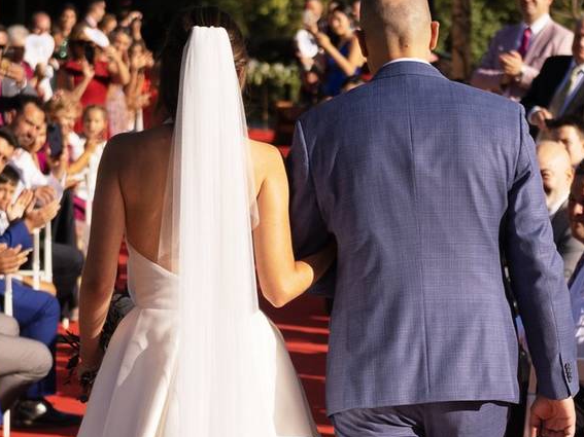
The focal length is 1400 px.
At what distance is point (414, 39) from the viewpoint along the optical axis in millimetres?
3610

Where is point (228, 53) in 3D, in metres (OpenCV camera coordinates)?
(-0.16, -0.42, 3.57)

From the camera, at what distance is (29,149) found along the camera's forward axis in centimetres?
955

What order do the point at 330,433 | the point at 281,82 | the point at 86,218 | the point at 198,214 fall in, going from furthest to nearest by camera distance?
1. the point at 281,82
2. the point at 86,218
3. the point at 330,433
4. the point at 198,214

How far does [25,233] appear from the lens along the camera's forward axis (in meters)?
7.94

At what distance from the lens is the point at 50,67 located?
1363 centimetres

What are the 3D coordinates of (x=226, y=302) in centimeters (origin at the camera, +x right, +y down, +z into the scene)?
(-17, 22, 363)

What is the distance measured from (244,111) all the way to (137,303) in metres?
0.59

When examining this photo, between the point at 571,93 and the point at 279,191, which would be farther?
the point at 571,93

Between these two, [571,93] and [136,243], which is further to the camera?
[571,93]

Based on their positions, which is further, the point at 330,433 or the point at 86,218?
the point at 86,218

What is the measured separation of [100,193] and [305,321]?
6465mm

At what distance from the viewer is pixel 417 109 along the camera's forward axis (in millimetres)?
3541

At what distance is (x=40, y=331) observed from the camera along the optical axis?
7794 mm

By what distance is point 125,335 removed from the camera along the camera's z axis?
3.75m

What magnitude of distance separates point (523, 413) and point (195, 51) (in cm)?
265

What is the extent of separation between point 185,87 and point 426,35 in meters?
0.64

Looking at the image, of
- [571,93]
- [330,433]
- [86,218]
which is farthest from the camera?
[86,218]

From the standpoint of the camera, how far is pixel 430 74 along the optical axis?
3615mm

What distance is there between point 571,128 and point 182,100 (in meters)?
4.15

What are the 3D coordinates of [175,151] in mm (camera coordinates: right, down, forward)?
(-296, -171, 3564)

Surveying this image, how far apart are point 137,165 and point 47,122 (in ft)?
23.5

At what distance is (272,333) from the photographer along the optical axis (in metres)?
3.76
